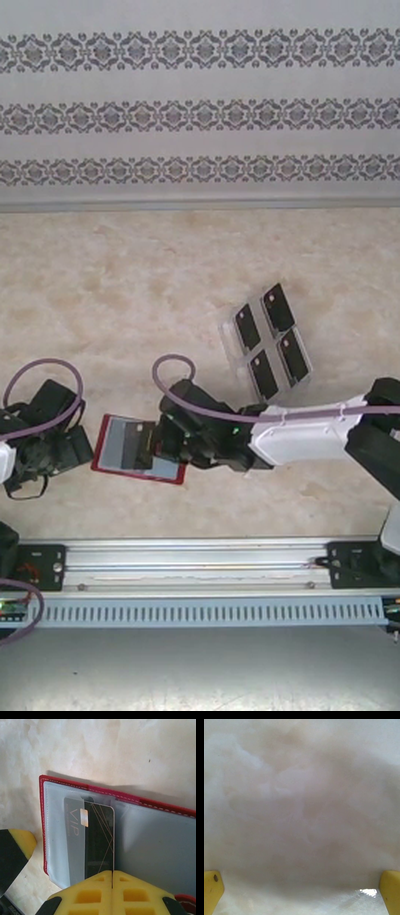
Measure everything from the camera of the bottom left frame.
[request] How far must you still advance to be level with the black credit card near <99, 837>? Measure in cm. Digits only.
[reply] 2.1
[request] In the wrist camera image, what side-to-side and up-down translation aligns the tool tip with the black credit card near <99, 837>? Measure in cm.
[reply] 0.8 to the left / 1.6 up
